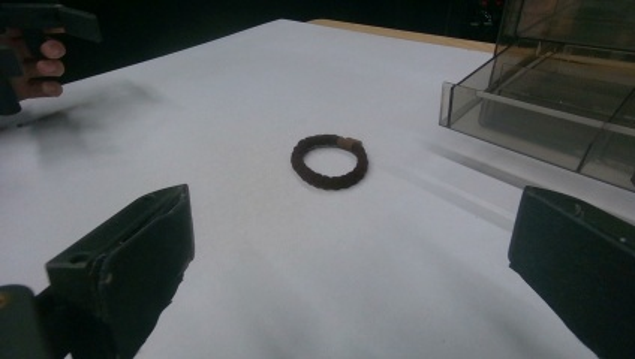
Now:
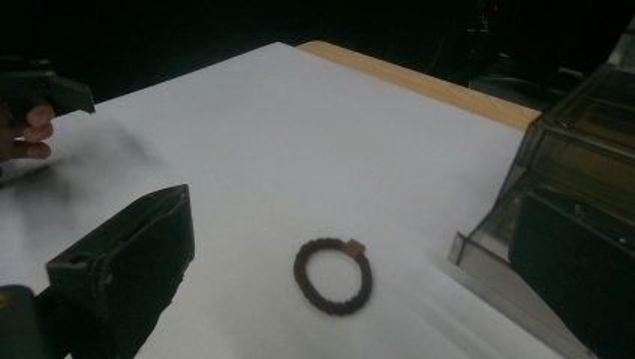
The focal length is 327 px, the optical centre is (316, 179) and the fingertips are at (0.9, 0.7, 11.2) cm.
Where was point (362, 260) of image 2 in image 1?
[358, 150]
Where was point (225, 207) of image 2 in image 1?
[227, 127]
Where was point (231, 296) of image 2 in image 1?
[230, 184]
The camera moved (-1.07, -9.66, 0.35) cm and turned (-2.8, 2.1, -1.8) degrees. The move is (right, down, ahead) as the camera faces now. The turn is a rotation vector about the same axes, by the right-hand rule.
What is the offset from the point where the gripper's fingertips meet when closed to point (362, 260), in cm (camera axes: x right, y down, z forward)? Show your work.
Same point in image 1: (358, 150)
Lens distortion: small
Corrected for the turn = (358, 150) rotated by (2.8, -2.1, 1.8) degrees = (347, 135)
Disparity in y = 135 − 260 = -125 px
Pixels from centre = 135 − 179 = -44 px
Depth = (focal length × move down − pixels from centre × move ahead) / disparity = (327 × (-9.66) − (-44) × 0.35) / (-125) = (-3158.82 − (-15.4)) / (-125) = -3143.42 / (-125) = 25.1 cm
Right of the camera = (x − centre x) × depth / focal length = (362 − 316) × 25.1 / 327 = 3.5 cm
Down from the camera = (y − centre y) × depth / focal length = (260 − 179) × 25.1 / 327 = 6.2 cm
From the fingertips = (right, down, depth) − fingertips = (3.5, 6.2, 25.1) − (0.9, 0.7, 11.2) = (2.6, 5.5, 13.9) cm
Would the fingertips close on that exact spot? no
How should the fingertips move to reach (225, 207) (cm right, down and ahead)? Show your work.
Same point in image 1: (227, 127)
Lens distortion: small
Corrected for the turn = (227, 127) rotated by (2.8, -2.1, 1.8) degrees = (215, 107)
Disparity in y = 107 − 207 = -100 px
Pixels from centre = 107 − 179 = -72 px
Depth = (focal length × move down − pixels from centre × move ahead) / disparity = (327 × (-9.66) − (-72) × 0.35) / (-100) = (-3158.82 − (-25.2)) / (-100) = -3133.62 / (-100) = 31.3 cm
Right of the camera = (x − centre x) × depth / focal length = (225 − 316) × 31.3 / 327 = -8.7 cm
Down from the camera = (y − centre y) × depth / focal length = (207 − 179) × 31.3 / 327 = 2.7 cm
From the fingertips = (right, down, depth) − fingertips = (-8.7, 2.7, 31.3) − (0.9, 0.7, 11.2) = (-9.6, 2.0, 20.1) cm
Would the fingertips close on that exact spot? no
